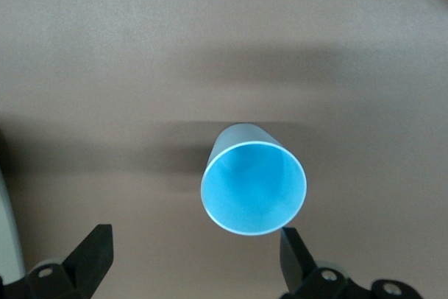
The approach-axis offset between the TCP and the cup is 11.6 centimetres.
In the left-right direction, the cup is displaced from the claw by 4.8 centimetres to the right.
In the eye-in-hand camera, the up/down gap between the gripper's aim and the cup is 0.8 centimetres up.
